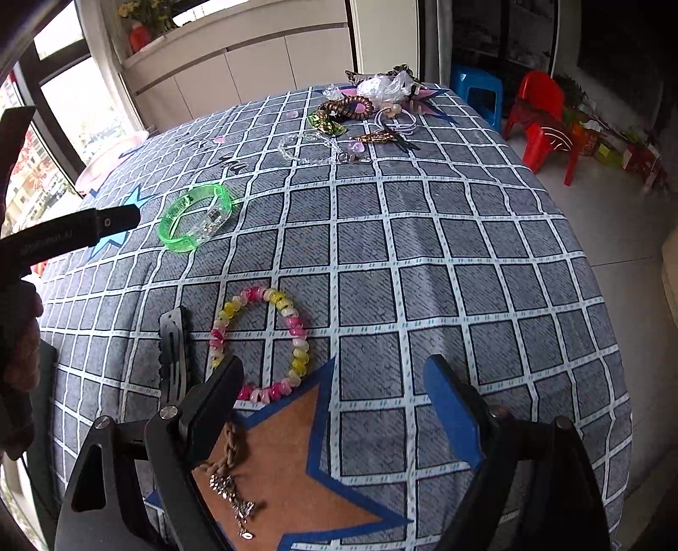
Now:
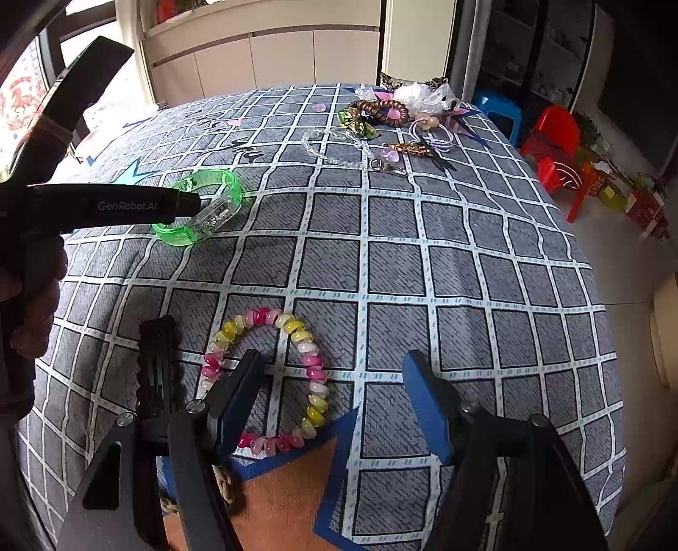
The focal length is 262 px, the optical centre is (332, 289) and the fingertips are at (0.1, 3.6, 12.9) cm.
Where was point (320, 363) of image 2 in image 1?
[301, 323]
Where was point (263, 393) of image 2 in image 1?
[258, 354]
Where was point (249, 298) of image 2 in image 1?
[243, 282]
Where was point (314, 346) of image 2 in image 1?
[295, 311]
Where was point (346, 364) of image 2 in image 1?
[323, 323]
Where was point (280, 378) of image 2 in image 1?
[271, 341]
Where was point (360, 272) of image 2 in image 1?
[331, 249]
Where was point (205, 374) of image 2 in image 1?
[213, 345]
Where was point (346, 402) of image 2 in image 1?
[325, 353]
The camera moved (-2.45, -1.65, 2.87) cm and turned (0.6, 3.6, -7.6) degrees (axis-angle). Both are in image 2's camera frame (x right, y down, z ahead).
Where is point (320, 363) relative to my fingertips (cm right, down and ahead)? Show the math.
In image 1: (301, 323)
Lens distortion: small
With the camera's turn undone = (301, 323) rotated by (-0.6, -3.6, 7.6) degrees = (280, 321)
Parallax in y = 321 - 363 = -42 px
Pixels from centre = 321 - 289 = 32 px
Depth = (focal length * move down - pixels from centre * move ahead) / parallax = (262 * (-1.65) - 32 * 2.87) / (-42) = (-432.3 - 91.84) / (-42) = -524.14 / (-42) = 12.5 cm
Right of the camera = (x - centre x) * depth / focal length = (320 - 332) * 12.5 / 262 = -0.6 cm
Down from the camera = (y - centre y) * depth / focal length = (363 - 289) * 12.5 / 262 = 3.5 cm
From the fingertips = (right, down, depth) - fingertips = (-0.6, 3.5, 12.5) - (0.1, 3.6, 12.9) = (-0.7, -0.1, -0.4) cm
Would closing now pinch that exact spot? yes
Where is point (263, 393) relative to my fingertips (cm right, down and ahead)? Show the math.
In image 1: (258, 354)
Lens distortion: too large to triangulate
Depth: about 11.5 cm
Right of the camera: about -3.3 cm
Down from the camera: about 4.9 cm
From the fingertips = (right, down, depth) - fingertips = (-3.3, 4.9, 11.5) - (0.1, 3.6, 12.9) = (-3.4, 1.3, -1.4) cm
Would closing now pinch that exact spot? maybe
